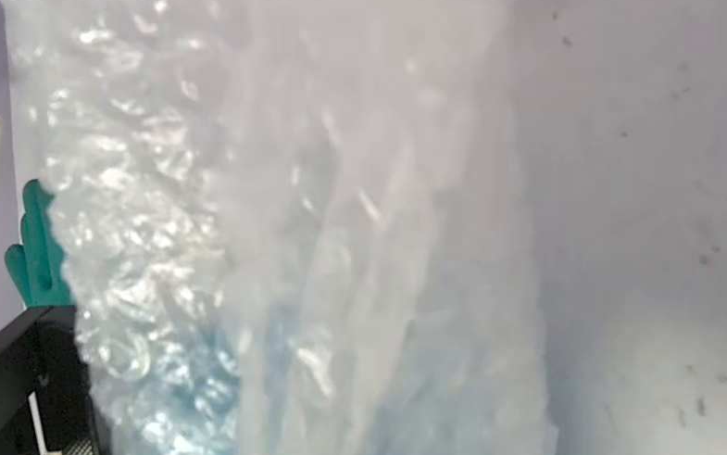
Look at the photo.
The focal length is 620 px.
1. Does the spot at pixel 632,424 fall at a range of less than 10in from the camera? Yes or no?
yes
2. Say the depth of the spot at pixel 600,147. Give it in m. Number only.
0.142
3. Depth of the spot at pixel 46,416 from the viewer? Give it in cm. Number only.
20.0
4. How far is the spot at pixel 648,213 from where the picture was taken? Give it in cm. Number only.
13.7
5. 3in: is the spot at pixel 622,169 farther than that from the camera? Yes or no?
yes
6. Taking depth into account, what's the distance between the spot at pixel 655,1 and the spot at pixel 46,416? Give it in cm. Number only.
20.5
